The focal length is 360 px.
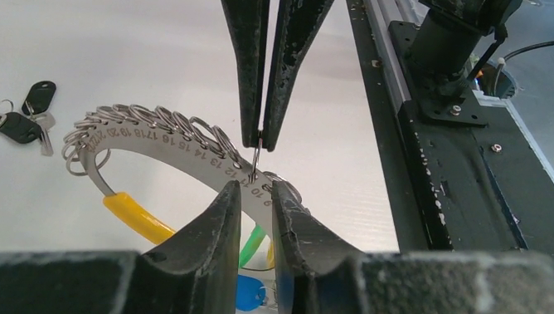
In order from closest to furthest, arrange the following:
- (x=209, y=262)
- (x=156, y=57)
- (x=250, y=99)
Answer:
(x=209, y=262) < (x=250, y=99) < (x=156, y=57)

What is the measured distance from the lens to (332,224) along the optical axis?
0.922 feet

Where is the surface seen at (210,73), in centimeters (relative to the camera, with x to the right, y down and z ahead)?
(-7.3, -9.0, 38.2)

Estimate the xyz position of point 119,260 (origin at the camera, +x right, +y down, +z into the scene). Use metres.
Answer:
(-0.015, 0.010, 0.033)

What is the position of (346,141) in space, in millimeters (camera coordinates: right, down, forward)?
(65, -15, 343)

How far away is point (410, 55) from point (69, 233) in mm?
392

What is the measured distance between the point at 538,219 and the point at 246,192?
0.915 ft

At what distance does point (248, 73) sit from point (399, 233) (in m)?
0.232

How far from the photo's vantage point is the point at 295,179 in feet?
1.002

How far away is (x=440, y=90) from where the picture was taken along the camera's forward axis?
38.5 cm

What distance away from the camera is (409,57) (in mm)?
424

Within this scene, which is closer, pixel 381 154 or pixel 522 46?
pixel 381 154

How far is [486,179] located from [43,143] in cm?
38.9

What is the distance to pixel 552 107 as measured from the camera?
43.0cm

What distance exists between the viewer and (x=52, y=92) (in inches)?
12.84

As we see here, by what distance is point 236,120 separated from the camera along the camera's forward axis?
340mm

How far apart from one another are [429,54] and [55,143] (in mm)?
384

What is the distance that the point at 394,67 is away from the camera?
0.430m

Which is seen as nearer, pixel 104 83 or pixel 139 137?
pixel 139 137

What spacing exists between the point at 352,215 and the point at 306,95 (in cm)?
14.7

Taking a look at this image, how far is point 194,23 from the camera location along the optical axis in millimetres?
444

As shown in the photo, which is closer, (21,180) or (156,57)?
(21,180)

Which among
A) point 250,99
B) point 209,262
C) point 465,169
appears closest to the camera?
point 209,262
